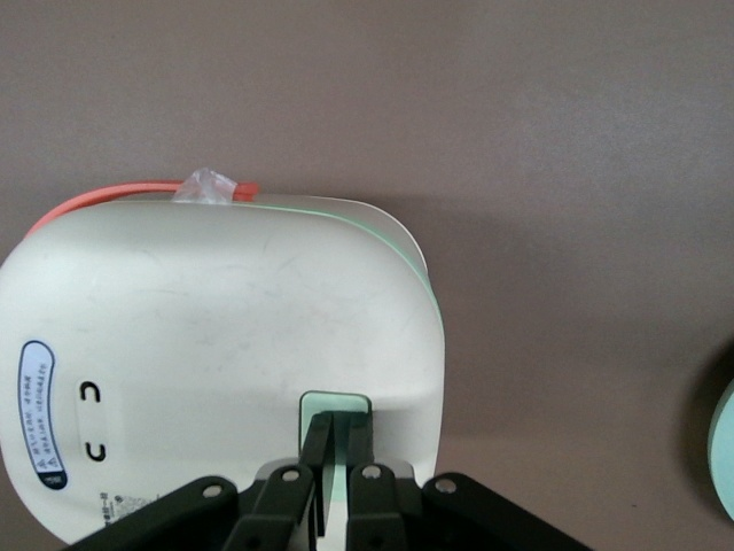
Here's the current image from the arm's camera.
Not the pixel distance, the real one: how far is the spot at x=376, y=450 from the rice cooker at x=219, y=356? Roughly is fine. Roughly 7 centimetres.
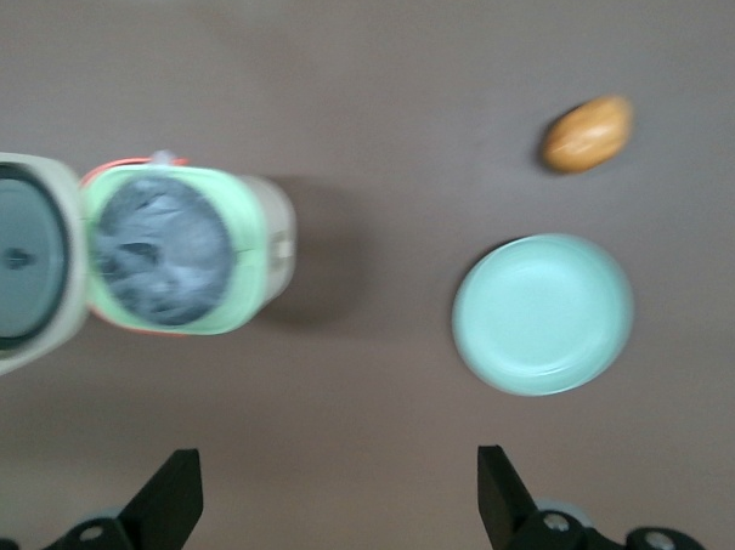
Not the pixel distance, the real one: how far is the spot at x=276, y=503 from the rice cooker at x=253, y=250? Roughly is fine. Roughly 42 centimetres.
